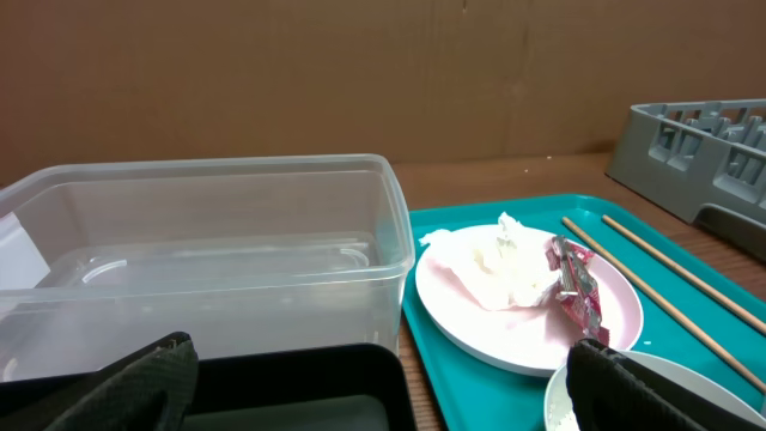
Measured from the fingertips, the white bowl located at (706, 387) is 9.3 in away.
